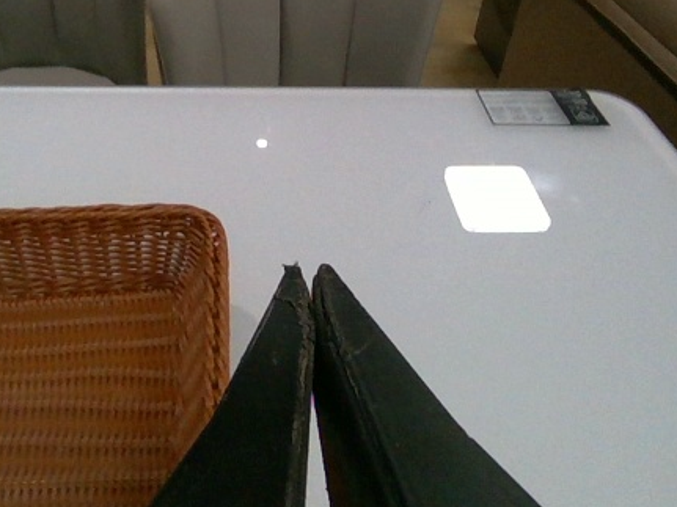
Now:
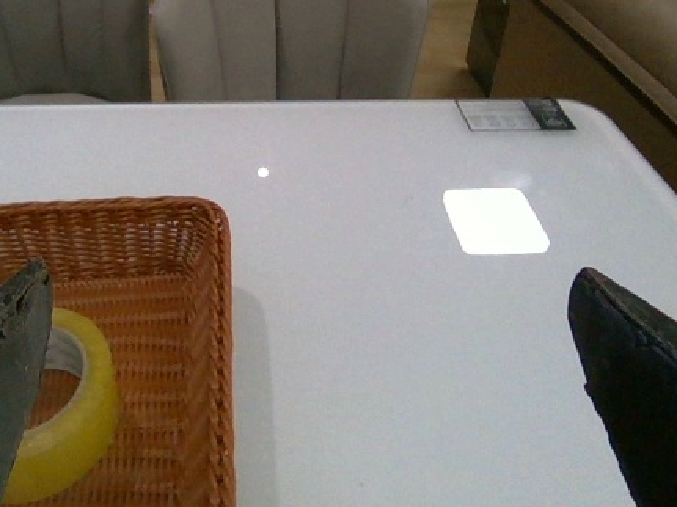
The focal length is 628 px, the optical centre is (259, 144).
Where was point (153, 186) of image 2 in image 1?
[143, 181]
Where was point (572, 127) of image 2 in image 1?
[604, 123]
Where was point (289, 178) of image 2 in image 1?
[293, 173]
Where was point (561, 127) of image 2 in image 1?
[592, 123]
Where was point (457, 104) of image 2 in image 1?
[478, 94]
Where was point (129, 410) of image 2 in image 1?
[111, 457]
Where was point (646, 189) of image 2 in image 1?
out of view
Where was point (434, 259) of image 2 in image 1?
[453, 273]
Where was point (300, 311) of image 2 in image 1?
hidden
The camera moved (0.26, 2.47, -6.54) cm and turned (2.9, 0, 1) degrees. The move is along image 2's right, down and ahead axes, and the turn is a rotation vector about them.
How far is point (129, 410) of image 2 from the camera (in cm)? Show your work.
In image 1: (111, 457)
Lens distortion: small
With the camera's turn undone = (111, 457) rotated by (-2.9, 0, -1) degrees = (113, 500)
Shift in y = 500 - 410 = 90 px
Pixels from centre = 500 - 144 = 356 px
Depth = (focal length * move down - pixels from centre * move ahead) / shift = (628 * 2.47 - 356 * (-6.54)) / 90 = (1551.16 - (-2328.24)) / 90 = 3879.4 / 90 = 43.1 cm
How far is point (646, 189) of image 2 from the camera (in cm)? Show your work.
In image 1: out of view, so can't triangulate
Depth ≈ 69.6 cm
